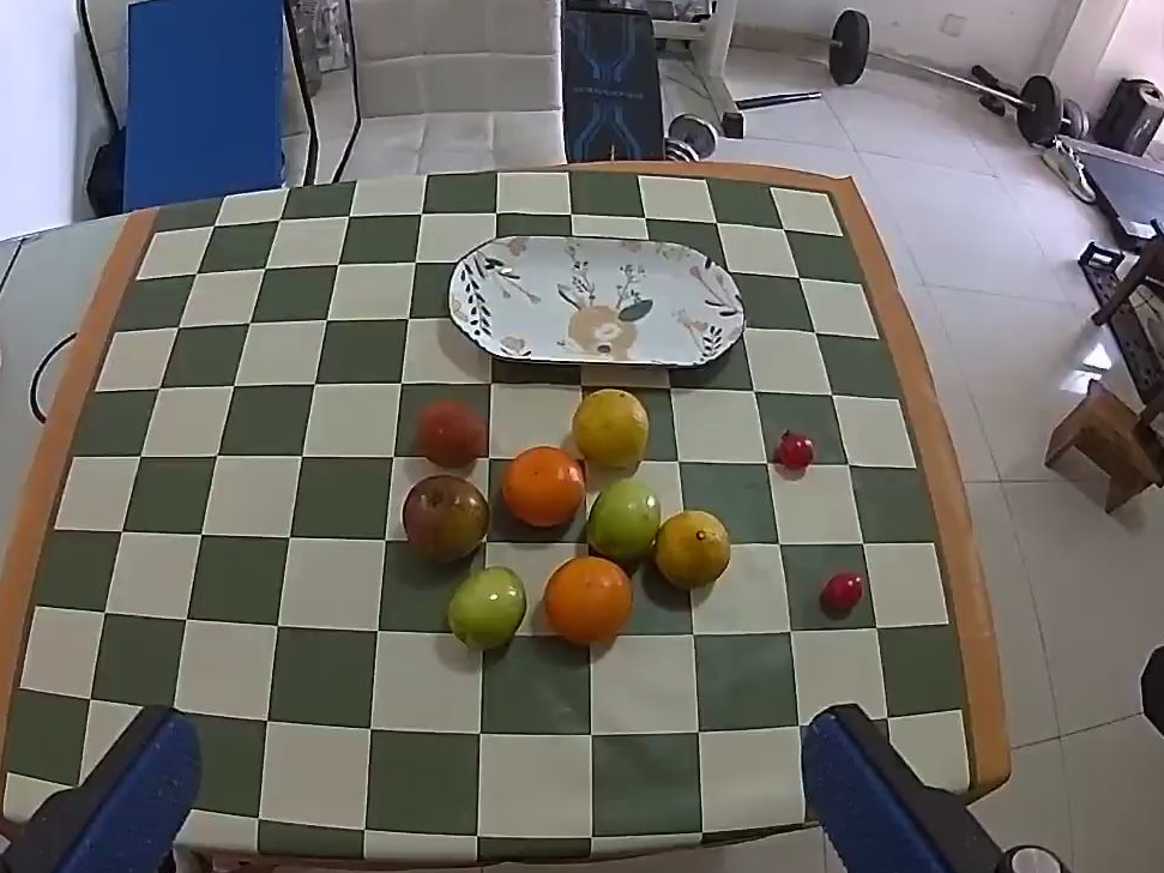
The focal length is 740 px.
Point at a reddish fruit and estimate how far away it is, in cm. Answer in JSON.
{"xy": [450, 434], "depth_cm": 56.6}
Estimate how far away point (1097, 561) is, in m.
1.293
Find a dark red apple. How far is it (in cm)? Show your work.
Location: (444, 516)
Endpoints: (413, 486), (475, 548)
Size in the image = sqrt((475 - 413)^2 + (548 - 486)^2) = 88 px
Actual size: about 6.4 cm
Distance = focal length * actual size / size in the image = 740 * 6.4 / 88 = 53.8 cm
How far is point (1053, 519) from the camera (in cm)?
134.8
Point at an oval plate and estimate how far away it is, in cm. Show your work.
Location: (493, 305)
Endpoints: (448, 297), (743, 305)
Size in the image = sqrt((743 - 448)^2 + (305 - 297)^2) = 295 px
Actual size: about 27.7 cm
Distance = focal length * actual size / size in the image = 740 * 27.7 / 295 = 69.5 cm
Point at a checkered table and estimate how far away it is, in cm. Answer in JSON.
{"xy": [278, 759], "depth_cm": 49.8}
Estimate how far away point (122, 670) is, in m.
0.527
